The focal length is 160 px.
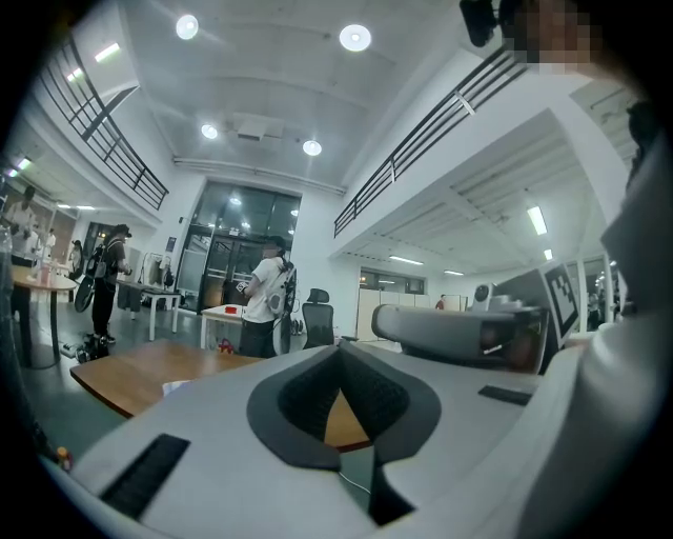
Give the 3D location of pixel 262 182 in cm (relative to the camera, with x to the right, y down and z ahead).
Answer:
(-241.4, -276.5, 447.9)

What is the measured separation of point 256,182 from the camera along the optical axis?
4416 millimetres

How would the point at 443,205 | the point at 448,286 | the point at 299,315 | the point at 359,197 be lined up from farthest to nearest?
the point at 448,286 → the point at 299,315 → the point at 359,197 → the point at 443,205

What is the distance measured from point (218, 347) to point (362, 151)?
5.16 m

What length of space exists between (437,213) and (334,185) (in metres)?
3.87

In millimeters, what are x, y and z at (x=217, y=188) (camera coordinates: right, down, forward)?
(-4077, -2695, 4296)

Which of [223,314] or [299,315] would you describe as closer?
[223,314]

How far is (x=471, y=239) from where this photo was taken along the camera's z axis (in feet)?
9.25

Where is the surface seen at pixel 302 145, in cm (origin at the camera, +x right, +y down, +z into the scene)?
(-101.2, -355.6, 387.7)

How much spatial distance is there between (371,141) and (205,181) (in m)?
5.31

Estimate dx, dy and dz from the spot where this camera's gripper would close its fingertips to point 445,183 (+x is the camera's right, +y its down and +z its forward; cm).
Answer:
(122.5, -101.9, 136.8)

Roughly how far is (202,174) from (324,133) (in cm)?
415.6

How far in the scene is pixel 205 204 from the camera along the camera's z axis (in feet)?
13.50

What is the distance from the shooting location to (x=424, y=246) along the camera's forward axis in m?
3.74

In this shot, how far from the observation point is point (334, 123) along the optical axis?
318.8cm

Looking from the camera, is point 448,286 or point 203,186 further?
point 448,286

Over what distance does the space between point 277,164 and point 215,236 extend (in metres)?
3.02

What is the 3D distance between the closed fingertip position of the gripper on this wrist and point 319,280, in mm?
4783

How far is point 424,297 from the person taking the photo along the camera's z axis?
6207 millimetres

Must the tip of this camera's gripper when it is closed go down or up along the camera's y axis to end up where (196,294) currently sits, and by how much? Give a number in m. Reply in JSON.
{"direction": "down", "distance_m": 0.719}

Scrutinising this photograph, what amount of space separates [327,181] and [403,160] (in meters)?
3.60

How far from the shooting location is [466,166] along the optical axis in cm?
117.2

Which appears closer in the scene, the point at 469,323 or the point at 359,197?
the point at 469,323

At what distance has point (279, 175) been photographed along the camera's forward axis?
4524 millimetres

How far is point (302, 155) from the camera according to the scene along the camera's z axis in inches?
164.62

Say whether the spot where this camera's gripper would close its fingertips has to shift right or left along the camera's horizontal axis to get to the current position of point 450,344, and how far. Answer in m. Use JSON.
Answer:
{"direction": "right", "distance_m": 0.062}

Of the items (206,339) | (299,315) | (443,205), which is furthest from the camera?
(299,315)
